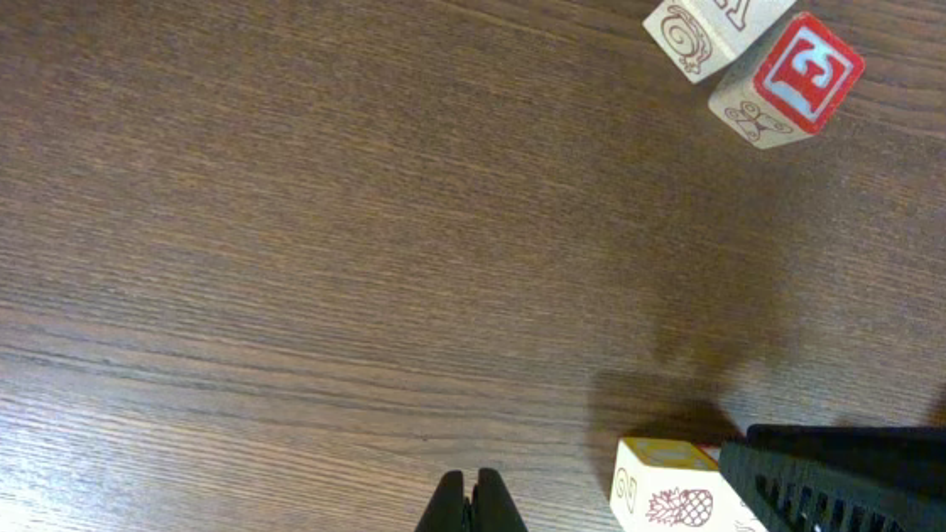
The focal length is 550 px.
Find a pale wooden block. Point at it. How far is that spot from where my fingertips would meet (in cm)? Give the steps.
Where the fingertips would meet: at (471, 499), depth ≈ 9.5 cm
Pale wooden block: at (776, 98), depth ≈ 18.1 cm
Ahead = object depth - fingertip depth = 18.1 - 9.5 = 8.6 cm
Right of the fingertips ≈ 10.0 cm
Down from the fingertips ≈ -10.2 cm
Distance = √(ahead² + right² + down²) = √(8.6² + 10.0² + (-10.2)²) = 16.7 cm
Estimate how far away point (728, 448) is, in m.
0.189
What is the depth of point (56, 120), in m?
0.195
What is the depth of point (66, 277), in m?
0.202
